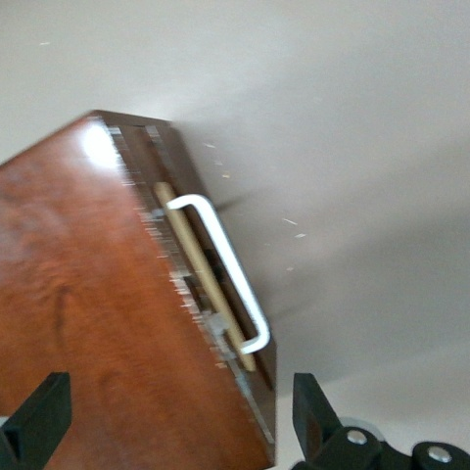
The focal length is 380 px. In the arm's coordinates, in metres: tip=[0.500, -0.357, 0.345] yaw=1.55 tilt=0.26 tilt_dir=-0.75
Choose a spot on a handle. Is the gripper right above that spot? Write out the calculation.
Handle: at (205, 208)
Going straight down, the gripper lands at: (246, 212)
Gap right in the image ≈ -0.025 m
Gap up in the image ≈ 0.037 m
Image right, in the arm's axes = (cos(yaw), sin(yaw)) = (cos(1.55), sin(1.55)) = (0.021, 1.000)
Image up, in the arm's axes = (-sin(yaw), cos(yaw)) = (-1.000, 0.021)
Move = gap right · image right + gap up · image up = -0.025 · (0.021, 1.000) + 0.037 · (-1.000, 0.021) = (-0.038, -0.024) m
New position = tip + move = (0.500, -0.357) + (-0.038, -0.024) = (0.462, -0.381) m
Length of the move = √((-0.038)² + (-0.024)²) = 0.045 m
Lined up (within 0.02 m)? 0.045 ≥ 0.02, so no
